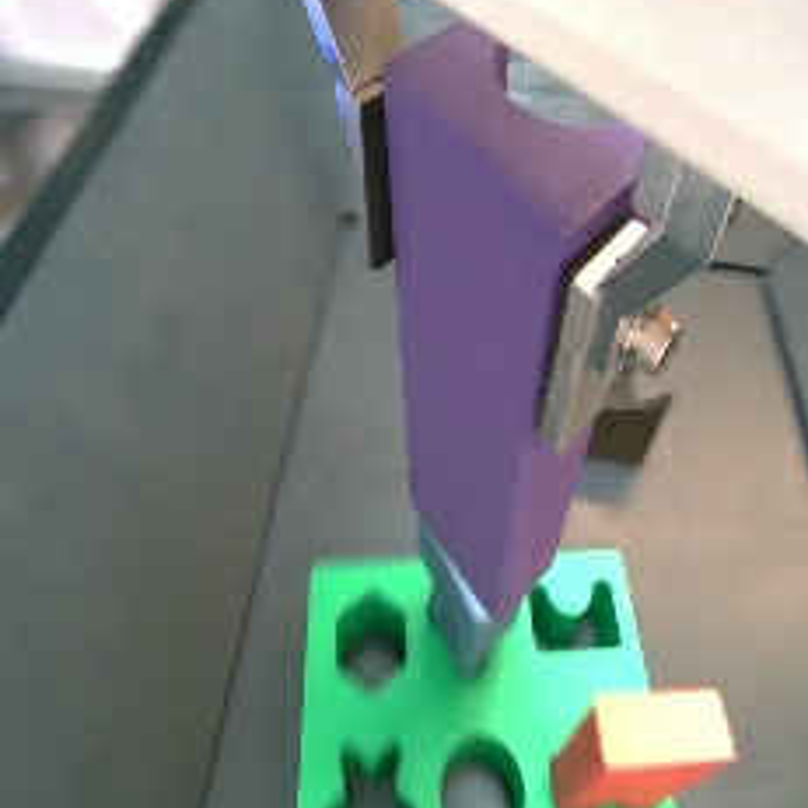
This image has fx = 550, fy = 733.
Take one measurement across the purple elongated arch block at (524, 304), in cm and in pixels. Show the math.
Actual size ≈ 16.0 cm
Opposite edges: (513, 103), (539, 575)
Apparent size = √((539 - 513)² + (575 - 103)²) = 473 px
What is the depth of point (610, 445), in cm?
49.4
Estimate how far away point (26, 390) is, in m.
0.335
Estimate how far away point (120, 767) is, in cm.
32.8
